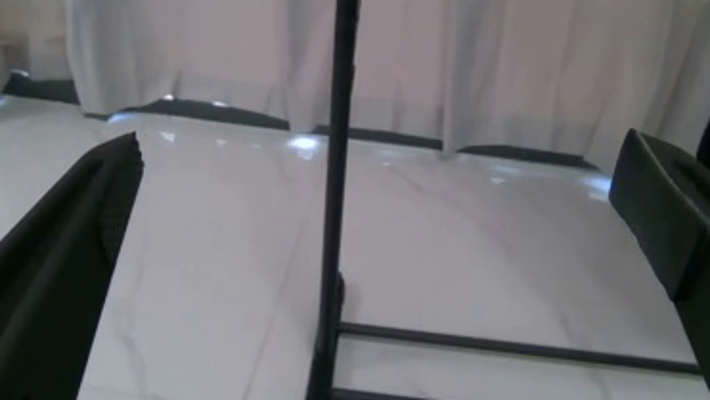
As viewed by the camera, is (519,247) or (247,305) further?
(519,247)

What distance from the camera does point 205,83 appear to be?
163.5 cm

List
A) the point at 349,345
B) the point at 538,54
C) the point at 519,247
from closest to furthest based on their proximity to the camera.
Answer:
1. the point at 349,345
2. the point at 519,247
3. the point at 538,54

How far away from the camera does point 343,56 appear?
2.313 feet

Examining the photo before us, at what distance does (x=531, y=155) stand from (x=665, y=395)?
728mm

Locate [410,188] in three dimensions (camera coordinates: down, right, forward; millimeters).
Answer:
(-27, 129, 1450)

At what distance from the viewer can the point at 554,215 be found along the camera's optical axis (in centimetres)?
141.6

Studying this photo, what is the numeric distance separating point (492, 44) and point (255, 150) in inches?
24.87

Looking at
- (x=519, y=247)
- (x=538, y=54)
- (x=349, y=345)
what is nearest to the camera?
(x=349, y=345)

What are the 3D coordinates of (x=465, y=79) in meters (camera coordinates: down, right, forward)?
(-0.296, 0.272, 1.516)

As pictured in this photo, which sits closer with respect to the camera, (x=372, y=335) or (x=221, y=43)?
(x=372, y=335)

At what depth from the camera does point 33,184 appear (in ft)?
4.325

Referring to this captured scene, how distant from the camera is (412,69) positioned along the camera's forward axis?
1.550 meters

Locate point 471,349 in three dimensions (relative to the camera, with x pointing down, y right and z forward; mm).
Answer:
(249, 195, 1054)

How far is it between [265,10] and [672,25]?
3.090ft

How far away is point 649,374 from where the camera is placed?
1.047m

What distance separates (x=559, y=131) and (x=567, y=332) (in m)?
0.629

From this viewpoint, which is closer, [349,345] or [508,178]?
[349,345]

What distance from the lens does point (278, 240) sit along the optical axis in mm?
1251

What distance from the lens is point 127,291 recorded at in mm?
1081

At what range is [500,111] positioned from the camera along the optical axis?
1.573 metres

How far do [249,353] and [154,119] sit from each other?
818 mm

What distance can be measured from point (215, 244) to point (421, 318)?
0.427 meters
